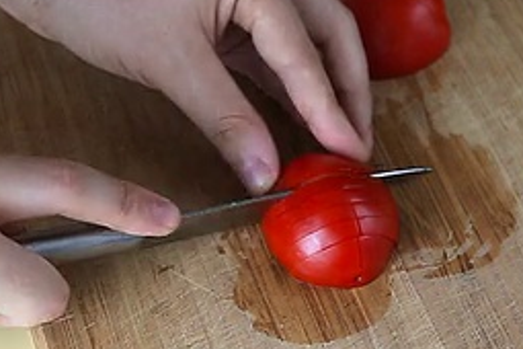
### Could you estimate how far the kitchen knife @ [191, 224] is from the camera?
Around 85.6 centimetres.

